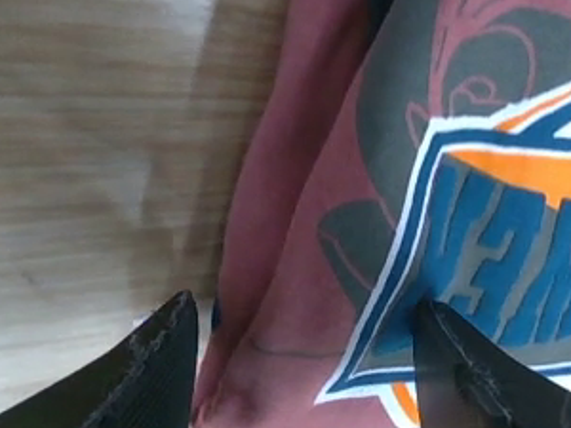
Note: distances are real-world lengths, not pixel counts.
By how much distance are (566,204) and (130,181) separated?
0.091 meters

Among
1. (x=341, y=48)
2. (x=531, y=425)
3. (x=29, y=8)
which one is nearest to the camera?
(x=531, y=425)

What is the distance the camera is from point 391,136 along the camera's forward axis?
0.425 feet

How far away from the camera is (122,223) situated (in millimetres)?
144

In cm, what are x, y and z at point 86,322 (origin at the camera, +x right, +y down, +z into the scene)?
(-4.0, 2.2, 15.4)

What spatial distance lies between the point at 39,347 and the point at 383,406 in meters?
0.074

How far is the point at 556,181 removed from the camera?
153mm

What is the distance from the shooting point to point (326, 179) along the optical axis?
0.133 metres

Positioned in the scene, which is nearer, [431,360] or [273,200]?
[431,360]

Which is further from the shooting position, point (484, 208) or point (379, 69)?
point (484, 208)

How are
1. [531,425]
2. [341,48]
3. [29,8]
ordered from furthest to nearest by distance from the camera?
[341,48]
[29,8]
[531,425]

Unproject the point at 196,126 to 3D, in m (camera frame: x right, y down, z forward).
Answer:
(-0.016, -0.016, 0.140)

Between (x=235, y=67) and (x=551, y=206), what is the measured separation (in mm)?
73

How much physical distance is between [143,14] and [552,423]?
0.288ft

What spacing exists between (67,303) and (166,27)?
58mm

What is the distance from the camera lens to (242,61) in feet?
0.448

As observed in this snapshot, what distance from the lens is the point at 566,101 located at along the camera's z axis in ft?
0.472

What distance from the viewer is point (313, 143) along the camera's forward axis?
14.2cm

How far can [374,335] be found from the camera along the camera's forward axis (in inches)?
5.86

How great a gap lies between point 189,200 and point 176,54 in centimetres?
3.1

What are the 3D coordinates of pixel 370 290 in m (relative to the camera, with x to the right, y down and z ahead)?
(0.016, 0.015, 0.142)

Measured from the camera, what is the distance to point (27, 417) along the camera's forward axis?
8.6cm
